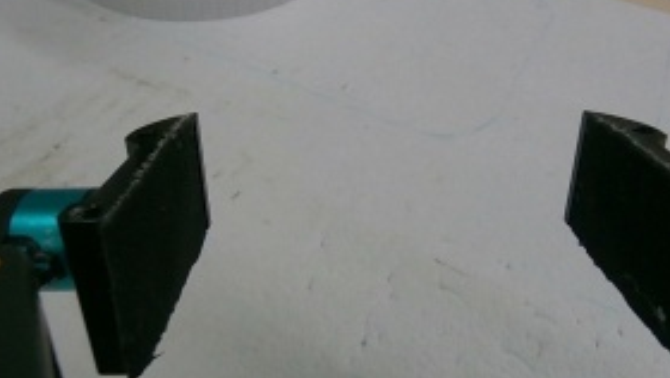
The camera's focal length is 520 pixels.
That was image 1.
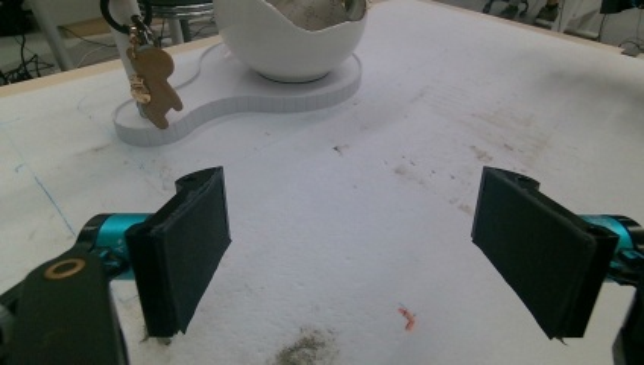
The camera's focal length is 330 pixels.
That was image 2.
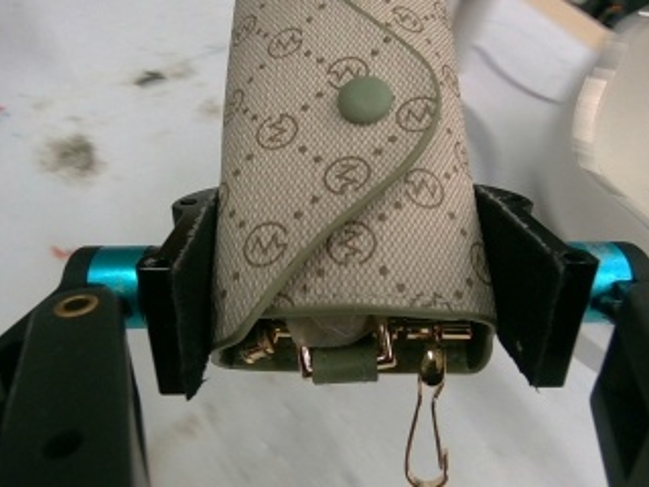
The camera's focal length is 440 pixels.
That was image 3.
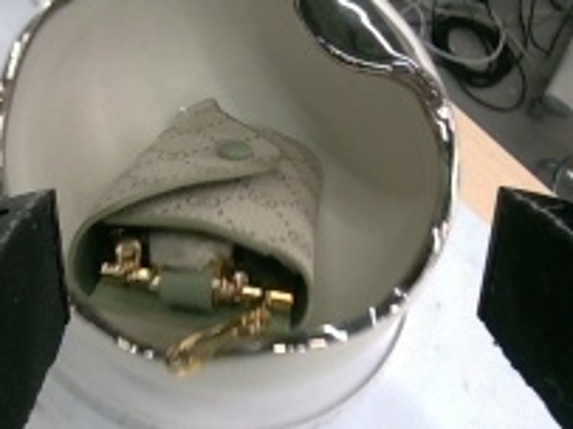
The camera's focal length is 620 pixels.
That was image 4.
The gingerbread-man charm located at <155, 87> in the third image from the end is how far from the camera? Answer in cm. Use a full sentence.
Relative to the camera, the gingerbread-man charm located at <155, 87> in the third image from the end sits at a depth of 22.5 centimetres.

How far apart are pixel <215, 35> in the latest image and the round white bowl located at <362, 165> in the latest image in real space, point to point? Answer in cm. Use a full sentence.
The vector from pixel <215, 35> in the latest image to the round white bowl located at <362, 165> in the latest image has a length of 6.7 centimetres.

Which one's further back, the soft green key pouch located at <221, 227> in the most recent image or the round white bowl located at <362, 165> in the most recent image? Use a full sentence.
Looking at the soft green key pouch located at <221, 227> in the most recent image and the round white bowl located at <362, 165> in the most recent image, the one further back is the round white bowl.

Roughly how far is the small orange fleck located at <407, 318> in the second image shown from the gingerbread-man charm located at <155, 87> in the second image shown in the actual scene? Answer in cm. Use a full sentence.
The real-world distance between the small orange fleck located at <407, 318> in the second image shown and the gingerbread-man charm located at <155, 87> in the second image shown is approximately 21.4 centimetres.

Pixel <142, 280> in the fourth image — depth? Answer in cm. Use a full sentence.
Judging by eye, pixel <142, 280> in the fourth image is 15.9 centimetres from the camera.

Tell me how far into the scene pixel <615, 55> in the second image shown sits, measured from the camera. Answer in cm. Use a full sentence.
The estimated depth of pixel <615, 55> in the second image shown from the camera is 48.2 centimetres.

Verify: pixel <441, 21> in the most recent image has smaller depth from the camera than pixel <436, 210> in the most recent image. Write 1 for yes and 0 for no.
0

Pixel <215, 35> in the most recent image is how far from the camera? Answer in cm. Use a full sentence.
Seen from the camera, pixel <215, 35> in the most recent image lies at a depth of 20.6 centimetres.

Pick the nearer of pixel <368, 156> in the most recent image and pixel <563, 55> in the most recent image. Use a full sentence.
Of the two, pixel <368, 156> in the most recent image and pixel <563, 55> in the most recent image, the one nearest the camera is pixel <368, 156> in the most recent image.

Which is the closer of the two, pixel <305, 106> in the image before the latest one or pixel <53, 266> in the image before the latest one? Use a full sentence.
Checking pixel <305, 106> in the image before the latest one against pixel <53, 266> in the image before the latest one, the one with less depth is pixel <305, 106> in the image before the latest one.

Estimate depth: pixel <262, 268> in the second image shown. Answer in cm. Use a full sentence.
From where the picture was taken, pixel <262, 268> in the second image shown is about 17.6 centimetres away.

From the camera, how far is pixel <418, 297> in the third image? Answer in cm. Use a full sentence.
From the lens, pixel <418, 297> in the third image is about 7.8 centimetres away.

